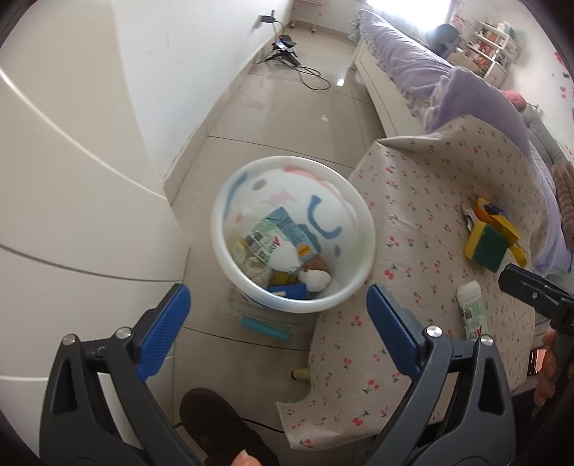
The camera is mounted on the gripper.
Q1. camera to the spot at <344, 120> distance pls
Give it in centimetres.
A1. The estimated depth of the spot at <344, 120> from the camera is 88.9 centimetres.

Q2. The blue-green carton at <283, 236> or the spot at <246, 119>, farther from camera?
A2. Checking the blue-green carton at <283, 236> against the spot at <246, 119>, the farther from the camera turns out to be the spot at <246, 119>.

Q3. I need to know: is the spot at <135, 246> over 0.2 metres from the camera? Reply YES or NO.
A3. YES

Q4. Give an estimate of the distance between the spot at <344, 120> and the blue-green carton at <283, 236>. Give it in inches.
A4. The segment joining the spot at <344, 120> and the blue-green carton at <283, 236> has a length of 32.1 inches.

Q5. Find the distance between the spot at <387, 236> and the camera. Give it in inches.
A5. The spot at <387, 236> sits 9.1 inches from the camera.

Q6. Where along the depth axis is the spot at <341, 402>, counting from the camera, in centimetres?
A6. The spot at <341, 402> lies at roughly 15.9 centimetres from the camera.

